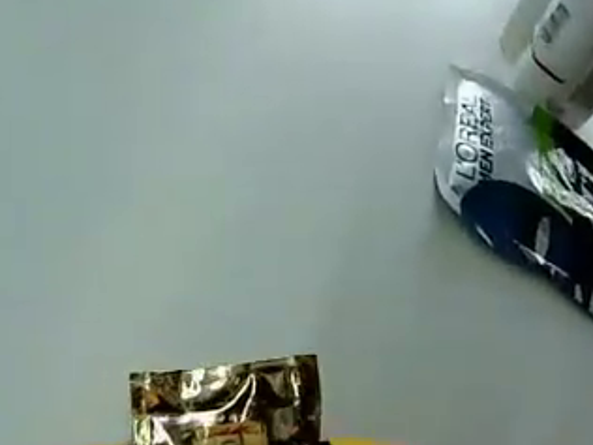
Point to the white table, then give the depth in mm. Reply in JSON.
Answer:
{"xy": [158, 153], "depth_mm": 154}

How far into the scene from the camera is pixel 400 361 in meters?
0.138

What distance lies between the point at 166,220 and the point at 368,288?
3.16 inches

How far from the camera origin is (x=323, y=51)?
0.198 m

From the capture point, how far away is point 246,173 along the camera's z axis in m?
0.157

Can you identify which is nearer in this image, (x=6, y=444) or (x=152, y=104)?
(x=6, y=444)

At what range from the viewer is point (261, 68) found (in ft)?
0.605

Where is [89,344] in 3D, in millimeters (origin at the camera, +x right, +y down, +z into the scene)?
(-70, 42, 118)

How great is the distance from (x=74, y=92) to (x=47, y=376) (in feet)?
0.426

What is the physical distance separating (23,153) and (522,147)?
251mm

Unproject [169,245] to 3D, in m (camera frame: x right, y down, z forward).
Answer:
(-0.046, 0.008, 0.139)

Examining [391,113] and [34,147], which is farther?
[391,113]

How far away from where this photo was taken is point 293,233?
5.91 inches

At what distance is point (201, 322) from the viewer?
0.130 m

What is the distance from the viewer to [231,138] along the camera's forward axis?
16.3 cm

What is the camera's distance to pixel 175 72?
0.175 metres
